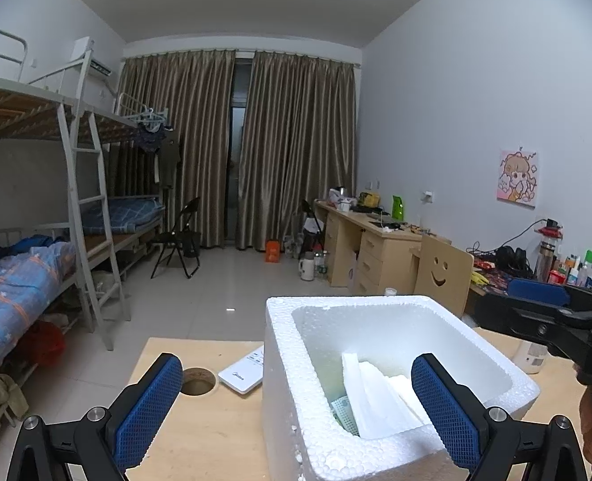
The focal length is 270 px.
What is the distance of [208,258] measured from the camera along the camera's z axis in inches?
122.56

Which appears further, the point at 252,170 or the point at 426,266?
the point at 252,170

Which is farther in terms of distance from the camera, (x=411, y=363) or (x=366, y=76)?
(x=366, y=76)

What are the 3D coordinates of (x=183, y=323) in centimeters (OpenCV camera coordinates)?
(-78.1, 55.7, 172.0)

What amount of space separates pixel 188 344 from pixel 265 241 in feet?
10.270

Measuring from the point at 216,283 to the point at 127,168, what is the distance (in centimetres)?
213.2

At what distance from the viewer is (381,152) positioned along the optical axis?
2839mm

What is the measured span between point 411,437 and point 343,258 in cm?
247.0

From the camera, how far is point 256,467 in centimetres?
19.9

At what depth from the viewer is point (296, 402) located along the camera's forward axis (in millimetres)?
117

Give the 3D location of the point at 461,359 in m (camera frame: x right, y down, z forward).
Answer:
(0.144, 0.098, 0.188)

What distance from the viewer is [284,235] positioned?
11.577 ft

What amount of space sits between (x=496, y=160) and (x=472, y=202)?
34.2 cm

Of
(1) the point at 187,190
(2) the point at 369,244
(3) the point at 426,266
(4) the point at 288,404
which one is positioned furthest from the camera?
(1) the point at 187,190

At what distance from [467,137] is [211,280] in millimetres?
2450

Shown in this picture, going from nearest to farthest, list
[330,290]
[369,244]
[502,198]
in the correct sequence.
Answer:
[502,198] → [369,244] → [330,290]

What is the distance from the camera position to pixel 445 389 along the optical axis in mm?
71

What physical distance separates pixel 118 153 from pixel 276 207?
7.599 feet

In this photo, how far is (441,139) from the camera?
71.14 inches

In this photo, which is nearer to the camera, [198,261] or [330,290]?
[330,290]

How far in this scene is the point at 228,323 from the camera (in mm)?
1803

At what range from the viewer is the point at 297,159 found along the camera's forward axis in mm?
3400

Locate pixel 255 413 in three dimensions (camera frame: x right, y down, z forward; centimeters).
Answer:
(-4.9, 20.2, 27.4)
